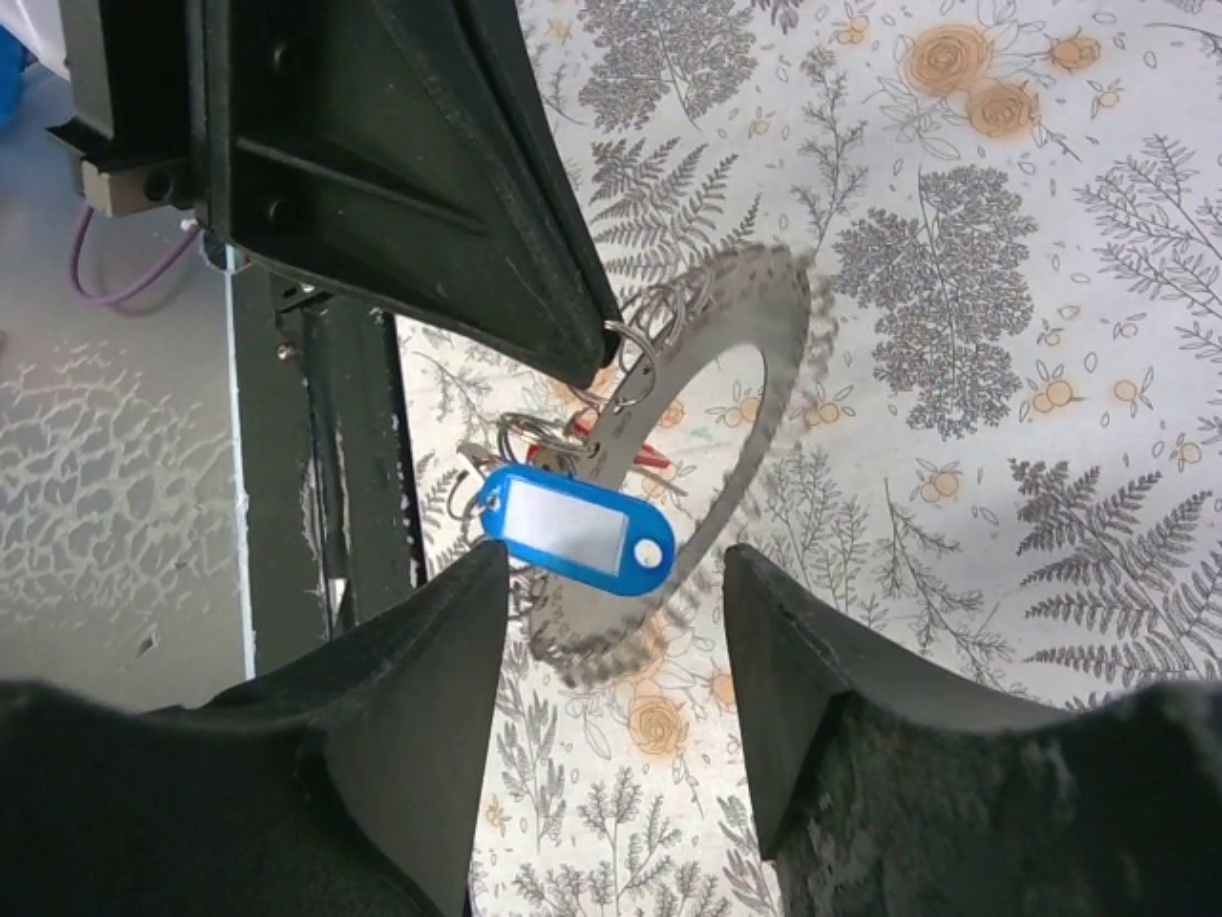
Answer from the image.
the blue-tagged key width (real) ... 2 cm
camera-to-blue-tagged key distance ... 16 cm
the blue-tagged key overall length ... 4 cm
